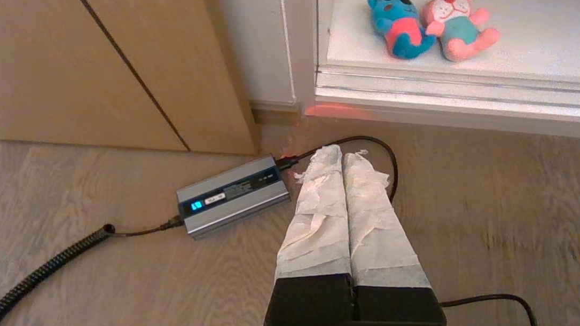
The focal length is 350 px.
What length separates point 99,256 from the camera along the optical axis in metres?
0.744

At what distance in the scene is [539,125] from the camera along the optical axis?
0.783 metres

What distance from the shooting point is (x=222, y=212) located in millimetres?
714

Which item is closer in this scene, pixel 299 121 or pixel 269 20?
pixel 269 20

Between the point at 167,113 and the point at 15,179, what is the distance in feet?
1.512

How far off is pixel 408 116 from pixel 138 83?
579 millimetres

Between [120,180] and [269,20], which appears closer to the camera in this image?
[269,20]

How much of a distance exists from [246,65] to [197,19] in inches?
9.92

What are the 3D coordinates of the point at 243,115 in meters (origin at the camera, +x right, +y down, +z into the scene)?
(-0.089, -0.091, 0.673)

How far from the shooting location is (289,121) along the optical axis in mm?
853

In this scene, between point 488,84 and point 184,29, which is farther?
point 488,84

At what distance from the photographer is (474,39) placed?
754 mm

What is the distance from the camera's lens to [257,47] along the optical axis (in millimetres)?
667

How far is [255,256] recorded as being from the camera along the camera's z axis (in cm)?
71.9

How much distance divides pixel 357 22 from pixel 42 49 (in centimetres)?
66.3

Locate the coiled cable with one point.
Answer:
(33, 282)

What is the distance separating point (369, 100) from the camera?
2.622 ft

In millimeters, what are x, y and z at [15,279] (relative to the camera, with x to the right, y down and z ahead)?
(-573, 245, 739)
